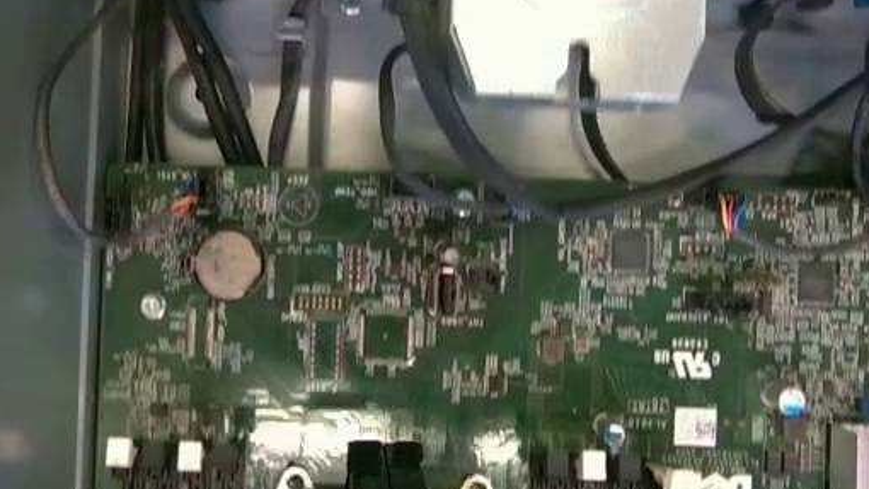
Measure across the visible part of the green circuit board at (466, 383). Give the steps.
Actual size ≈ 23.4 cm
Endpoints: (99, 364), (857, 404)
Apparent size = √((857 - 99)² + (404 - 364)²) = 759 px
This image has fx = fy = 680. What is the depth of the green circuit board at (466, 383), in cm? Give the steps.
Depth = focal length × actual size / apparent size = 680 × 23.4 / 759 = 21.0 cm
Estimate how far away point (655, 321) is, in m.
0.207
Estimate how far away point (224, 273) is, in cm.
20.3
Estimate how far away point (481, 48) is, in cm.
12.7
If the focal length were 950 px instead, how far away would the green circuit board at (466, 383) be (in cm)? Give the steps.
Depth = focal length × actual size / apparent size = 950 × 23.4 / 759 = 29.3 cm
